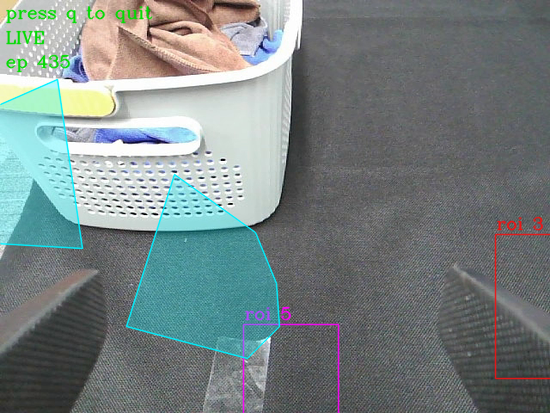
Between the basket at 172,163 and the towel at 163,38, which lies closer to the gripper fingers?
The basket.

